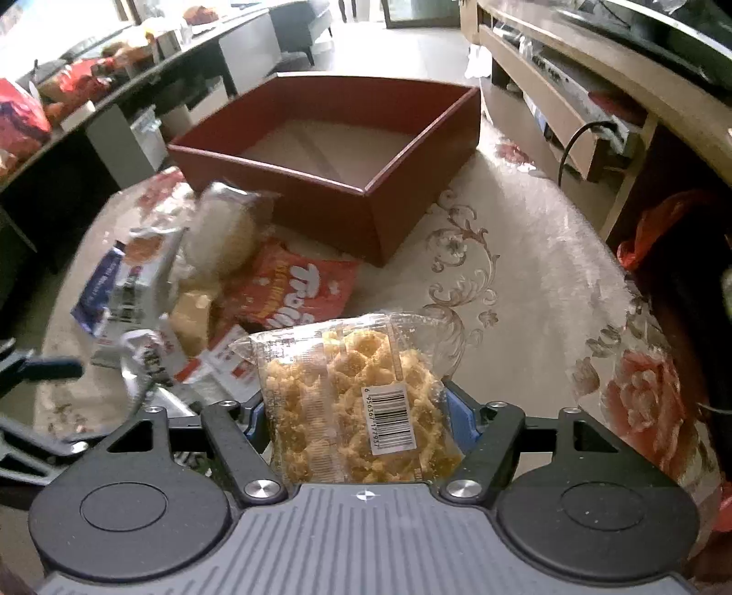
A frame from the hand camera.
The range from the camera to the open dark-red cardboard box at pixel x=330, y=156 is 326 mm.
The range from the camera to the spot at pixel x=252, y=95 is 343 mm.
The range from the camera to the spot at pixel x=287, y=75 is 346 mm.
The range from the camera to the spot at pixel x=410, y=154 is 197 mm.
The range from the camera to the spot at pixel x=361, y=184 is 292 mm.
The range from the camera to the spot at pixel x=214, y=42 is 757 mm.
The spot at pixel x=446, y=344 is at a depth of 198 mm.
